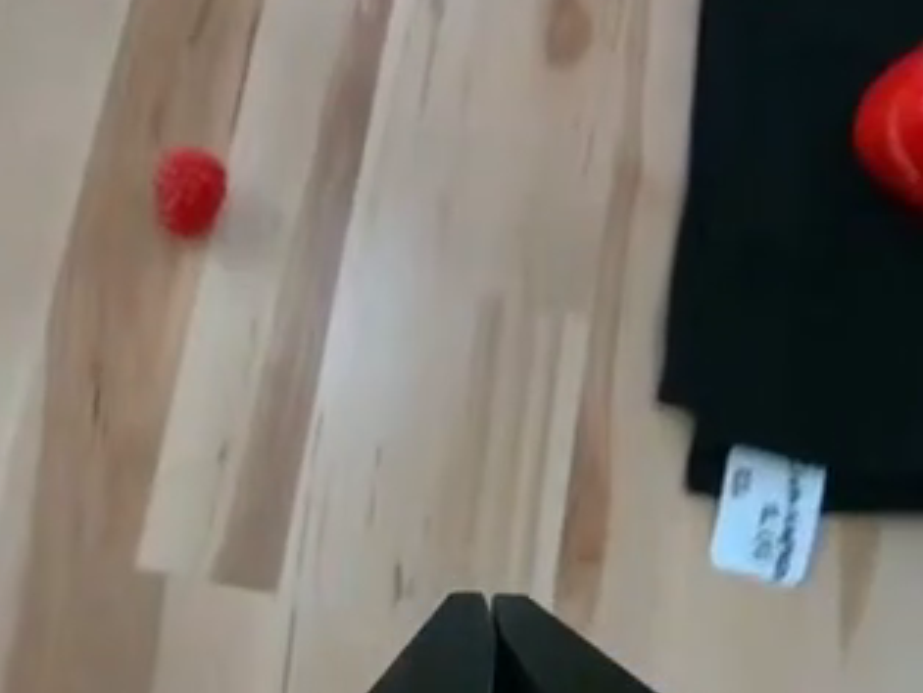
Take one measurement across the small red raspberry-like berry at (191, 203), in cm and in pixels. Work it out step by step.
Real size: about 2.7 cm
Edge pixels: (191, 148), (191, 236)
Apparent size = 236 - 148 = 88 px
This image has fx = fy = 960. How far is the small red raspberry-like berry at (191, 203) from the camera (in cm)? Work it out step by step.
Distance = focal length * real size / apparent size = 960 * 2.7 / 88 = 29.5 cm
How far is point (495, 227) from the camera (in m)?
0.332
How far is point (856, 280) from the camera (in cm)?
33.6
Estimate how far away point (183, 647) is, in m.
0.289
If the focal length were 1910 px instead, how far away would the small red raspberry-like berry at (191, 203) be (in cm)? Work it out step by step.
Distance = focal length * real size / apparent size = 1910 * 2.7 / 88 = 58.6 cm
